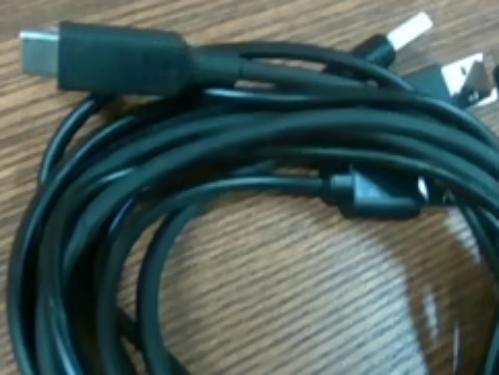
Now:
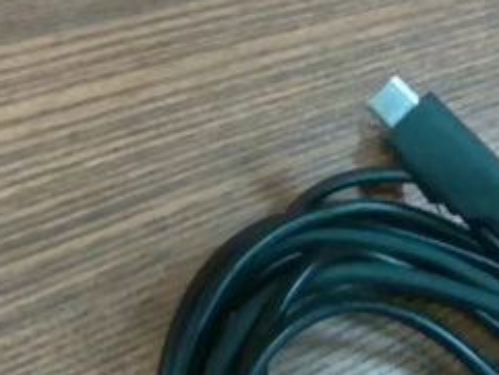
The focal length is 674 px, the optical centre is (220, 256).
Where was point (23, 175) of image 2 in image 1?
[18, 157]
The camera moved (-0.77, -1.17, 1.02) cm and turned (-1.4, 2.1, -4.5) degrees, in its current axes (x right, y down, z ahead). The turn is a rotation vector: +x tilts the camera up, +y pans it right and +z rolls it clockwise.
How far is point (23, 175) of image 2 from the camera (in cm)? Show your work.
Match in image 1: (18, 157)
Lens distortion: small
Without the rotation = (18, 157) rotated by (1.4, -2.1, 4.5) degrees = (-1, 122)
Shift in y = 122 - 175 = -53 px
Pixels from centre = 122 - 256 = -134 px
Depth = (focal length * move down - pixels from centre * move ahead) / shift = (674 * (-1.17) - (-134) * 1.02) / (-53) = (-788.58 - (-136.68)) / (-53) = -651.9 / (-53) = 12.3 cm
